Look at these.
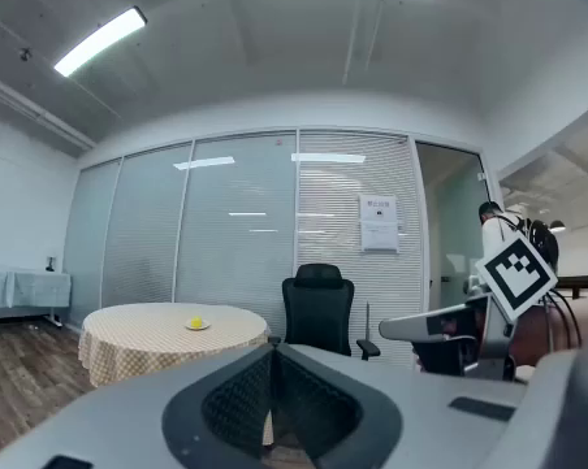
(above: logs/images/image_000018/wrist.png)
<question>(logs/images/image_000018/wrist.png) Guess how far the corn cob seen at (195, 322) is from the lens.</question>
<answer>About 0.78m.</answer>
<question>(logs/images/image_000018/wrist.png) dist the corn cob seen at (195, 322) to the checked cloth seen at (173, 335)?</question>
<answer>About 0.14m.</answer>
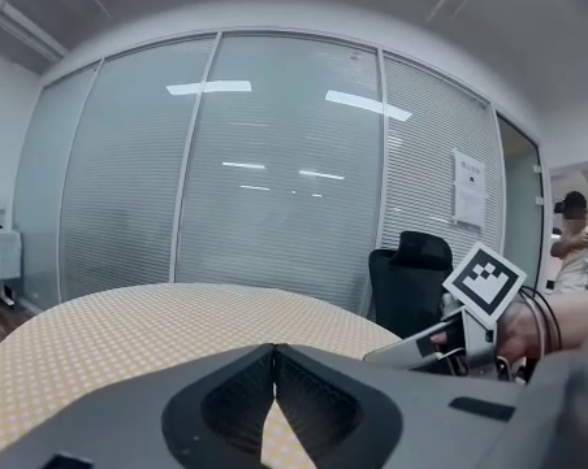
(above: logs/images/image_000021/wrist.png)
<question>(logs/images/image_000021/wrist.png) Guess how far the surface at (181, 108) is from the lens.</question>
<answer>About 0.95m.</answer>
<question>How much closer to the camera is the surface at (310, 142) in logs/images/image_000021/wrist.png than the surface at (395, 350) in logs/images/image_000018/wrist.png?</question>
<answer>0.37m.</answer>
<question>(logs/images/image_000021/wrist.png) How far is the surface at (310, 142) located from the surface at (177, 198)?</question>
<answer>About 0.78m.</answer>
